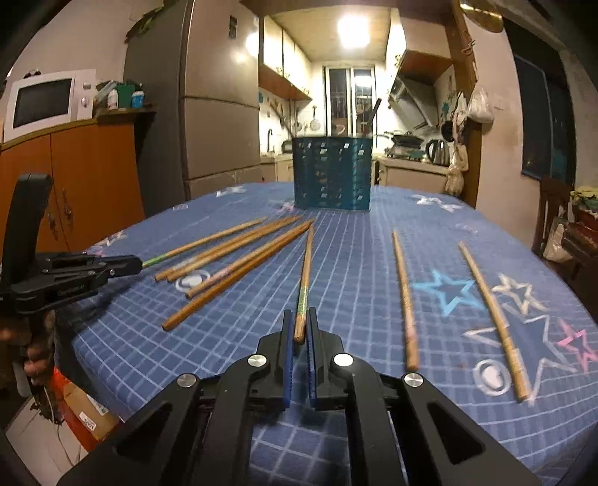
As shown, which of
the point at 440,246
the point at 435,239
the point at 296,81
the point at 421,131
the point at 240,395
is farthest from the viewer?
the point at 296,81

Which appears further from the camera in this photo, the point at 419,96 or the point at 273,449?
the point at 419,96

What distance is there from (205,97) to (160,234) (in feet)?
2.486

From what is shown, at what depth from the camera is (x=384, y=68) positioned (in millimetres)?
2377

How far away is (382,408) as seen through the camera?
50 mm

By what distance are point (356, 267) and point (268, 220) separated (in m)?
0.200

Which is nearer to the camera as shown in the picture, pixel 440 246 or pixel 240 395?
pixel 240 395

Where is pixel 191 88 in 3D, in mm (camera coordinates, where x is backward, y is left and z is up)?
(-662, 421, 654)

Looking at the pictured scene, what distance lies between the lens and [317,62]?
2572 millimetres

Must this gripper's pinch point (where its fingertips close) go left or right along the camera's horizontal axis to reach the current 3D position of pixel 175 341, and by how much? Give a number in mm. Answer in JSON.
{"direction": "left", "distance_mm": 85}

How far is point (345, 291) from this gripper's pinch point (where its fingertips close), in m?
0.069

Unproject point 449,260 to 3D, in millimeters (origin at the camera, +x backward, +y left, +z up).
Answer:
(-226, -175, -7)

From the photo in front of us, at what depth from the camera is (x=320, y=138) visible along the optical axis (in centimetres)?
36.0

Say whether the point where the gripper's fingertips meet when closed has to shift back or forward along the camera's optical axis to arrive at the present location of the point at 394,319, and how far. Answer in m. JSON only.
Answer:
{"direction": "forward", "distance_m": 0.020}

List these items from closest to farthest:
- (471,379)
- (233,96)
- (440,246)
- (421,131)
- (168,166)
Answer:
(471,379)
(440,246)
(168,166)
(233,96)
(421,131)

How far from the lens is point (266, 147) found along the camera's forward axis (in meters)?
2.443

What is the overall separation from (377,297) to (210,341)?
0.425 feet

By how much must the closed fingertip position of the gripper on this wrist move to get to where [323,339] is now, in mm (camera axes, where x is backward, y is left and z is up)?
(35, -10, 0)

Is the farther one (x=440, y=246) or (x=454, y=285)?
(x=440, y=246)

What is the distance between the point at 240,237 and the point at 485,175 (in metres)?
1.423

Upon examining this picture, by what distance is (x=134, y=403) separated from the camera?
0.082 m

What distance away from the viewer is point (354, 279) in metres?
0.202

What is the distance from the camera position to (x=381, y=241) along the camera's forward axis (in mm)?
281

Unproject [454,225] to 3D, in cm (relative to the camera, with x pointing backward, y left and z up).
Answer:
(-34.5, -28.3, 5.3)

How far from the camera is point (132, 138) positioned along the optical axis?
697 mm

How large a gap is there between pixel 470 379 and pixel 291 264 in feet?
0.618

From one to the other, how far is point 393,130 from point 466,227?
3.168 metres
